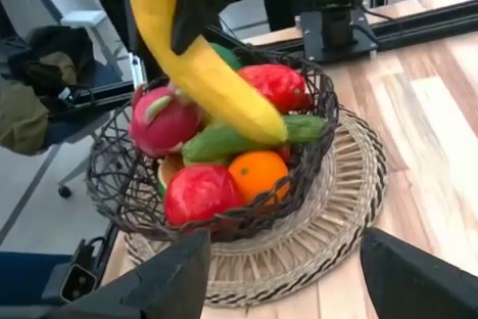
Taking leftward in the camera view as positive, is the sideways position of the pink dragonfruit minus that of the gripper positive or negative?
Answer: Positive
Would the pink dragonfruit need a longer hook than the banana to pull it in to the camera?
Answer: Yes
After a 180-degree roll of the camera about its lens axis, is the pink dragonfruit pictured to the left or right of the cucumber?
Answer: Right
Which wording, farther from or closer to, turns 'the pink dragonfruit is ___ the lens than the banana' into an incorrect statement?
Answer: Closer to
